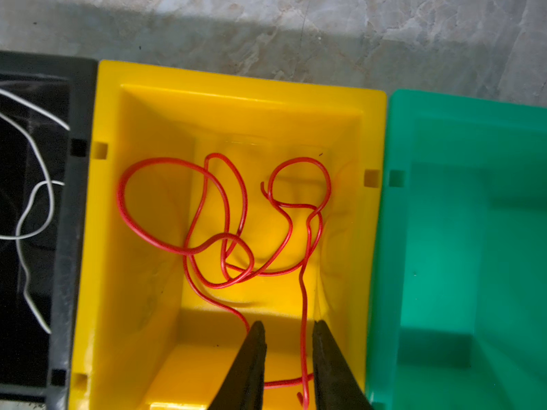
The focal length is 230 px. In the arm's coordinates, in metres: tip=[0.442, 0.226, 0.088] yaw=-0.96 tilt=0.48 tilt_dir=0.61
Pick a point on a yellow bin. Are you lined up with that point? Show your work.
Yellow bin: pixel (234, 83)
Where the gripper would land: (285, 275)
Offset right in the image ≈ -0.020 m
Offset up in the image ≈ 0.096 m
Image right, in the arm's axes = (cos(yaw), sin(yaw)) = (cos(-0.96), sin(-0.96)) = (0.574, -0.819)
Image up, in the arm's axes = (-sin(yaw), cos(yaw)) = (0.819, 0.574)
Move = offset right × image right + offset up × image up = -0.020 × (0.574, -0.819) + 0.096 × (0.819, 0.574) = (0.067, 0.071) m
New position = tip + move = (0.442, 0.226) + (0.067, 0.071) = (0.509, 0.297) m
Length of the move = √(0.067² + 0.071²) = 0.098 m
Lined up (within 0.02 m)? 0.098 ≥ 0.02, so no
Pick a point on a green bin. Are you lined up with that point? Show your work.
Green bin: pixel (448, 248)
Where the gripper would land: (285, 275)
Offset right in the image ≈ 0.121 m
Offset up in the image ≈ 0.018 m
Image right, in the arm's axes = (cos(yaw), sin(yaw)) = (cos(-0.96), sin(-0.96)) = (0.574, -0.819)
Image up, in the arm's axes = (-sin(yaw), cos(yaw)) = (0.819, 0.574)
Move = offset right × image right + offset up × image up = 0.121 × (0.574, -0.819) + 0.018 × (0.819, 0.574) = (0.084, -0.089) m
New position = tip + move = (0.442, 0.226) + (0.084, -0.089) = (0.526, 0.137) m
Length of the move = √(0.084² + (-0.089)²) = 0.122 m
Lined up (within 0.02 m)? 0.122 ≥ 0.02, so no
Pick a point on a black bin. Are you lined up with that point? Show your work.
Black bin: pixel (67, 248)
Where the gripper would land: (285, 275)
Offset right in the image ≈ -0.088 m
Offset up in the image ≈ 0.033 m
Image right, in the arm's axes = (cos(yaw), sin(yaw)) = (cos(-0.96), sin(-0.96)) = (0.574, -0.819)
Image up, in the arm's axes = (-sin(yaw), cos(yaw)) = (0.819, 0.574)
Move = offset right × image right + offset up × image up = -0.088 × (0.574, -0.819) + 0.033 × (0.819, 0.574) = (-0.023, 0.091) m
New position = tip + move = (0.442, 0.226) + (-0.023, 0.091) = (0.419, 0.317) m
Length of the move = √((-0.023)² + 0.091²) = 0.094 m
Lined up (within 0.02 m)? 0.094 ≥ 0.02, so no
